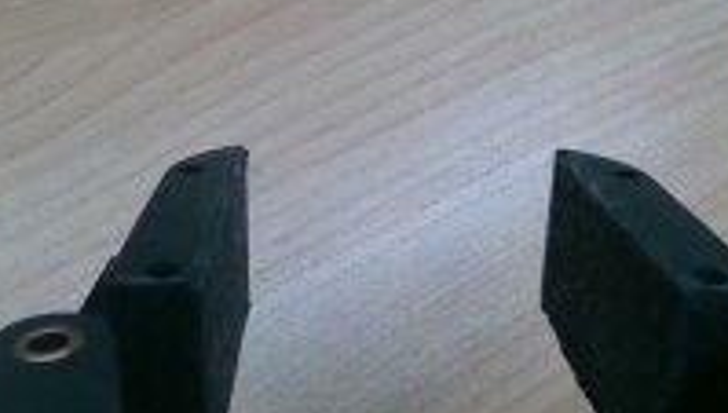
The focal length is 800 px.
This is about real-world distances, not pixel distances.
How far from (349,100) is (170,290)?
10.9 cm

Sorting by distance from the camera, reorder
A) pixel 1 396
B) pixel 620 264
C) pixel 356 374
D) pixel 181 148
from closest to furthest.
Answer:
pixel 1 396, pixel 620 264, pixel 356 374, pixel 181 148

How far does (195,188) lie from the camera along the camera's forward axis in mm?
92

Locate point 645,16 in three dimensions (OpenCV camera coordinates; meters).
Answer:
(0.070, -0.047, 0.198)

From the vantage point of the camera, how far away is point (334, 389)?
14.2 centimetres

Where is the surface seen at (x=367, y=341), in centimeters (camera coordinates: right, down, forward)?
(0.0, 2.5, 14.8)

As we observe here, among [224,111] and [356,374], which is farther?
[224,111]

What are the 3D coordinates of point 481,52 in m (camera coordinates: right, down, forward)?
(0.027, -0.036, 0.187)

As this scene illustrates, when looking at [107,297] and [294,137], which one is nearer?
[107,297]

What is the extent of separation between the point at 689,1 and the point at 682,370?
0.153 m

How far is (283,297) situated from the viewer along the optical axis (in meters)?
0.151

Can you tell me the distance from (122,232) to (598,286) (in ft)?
0.320

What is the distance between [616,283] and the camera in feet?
0.286

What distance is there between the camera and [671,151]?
0.177 meters

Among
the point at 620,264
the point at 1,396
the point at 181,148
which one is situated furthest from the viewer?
the point at 181,148

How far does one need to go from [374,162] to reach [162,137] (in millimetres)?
45

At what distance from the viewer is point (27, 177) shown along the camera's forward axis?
0.523ft

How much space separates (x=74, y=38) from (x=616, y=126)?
12.5 cm

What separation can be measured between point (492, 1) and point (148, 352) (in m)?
0.148

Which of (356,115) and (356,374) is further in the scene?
(356,115)

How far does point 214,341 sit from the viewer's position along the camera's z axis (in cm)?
8.2

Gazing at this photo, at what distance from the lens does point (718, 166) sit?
0.575 ft

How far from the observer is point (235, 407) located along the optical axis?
13.9 centimetres
